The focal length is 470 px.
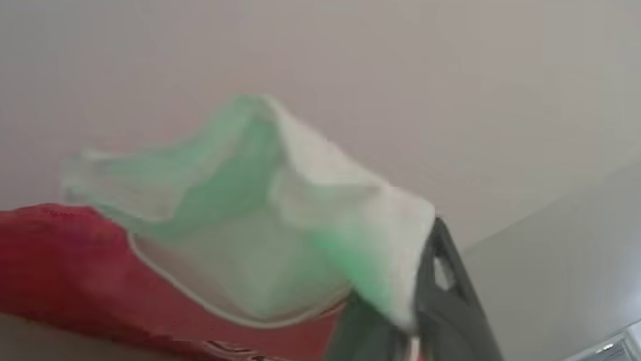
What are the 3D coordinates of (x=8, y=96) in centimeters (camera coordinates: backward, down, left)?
(-31.5, -5.1, 18.3)

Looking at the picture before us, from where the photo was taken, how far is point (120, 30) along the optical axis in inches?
11.58

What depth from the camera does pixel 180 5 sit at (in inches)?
11.31

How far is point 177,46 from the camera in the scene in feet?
1.007

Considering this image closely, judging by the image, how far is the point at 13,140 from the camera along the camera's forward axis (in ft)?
1.111

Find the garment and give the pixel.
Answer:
(45, 259)

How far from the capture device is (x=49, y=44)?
0.964 feet

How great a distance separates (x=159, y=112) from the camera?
0.344 metres

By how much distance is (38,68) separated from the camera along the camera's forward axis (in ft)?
0.999

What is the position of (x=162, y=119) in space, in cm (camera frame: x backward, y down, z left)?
(-34.9, -4.2, 10.6)

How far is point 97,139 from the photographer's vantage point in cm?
35.2
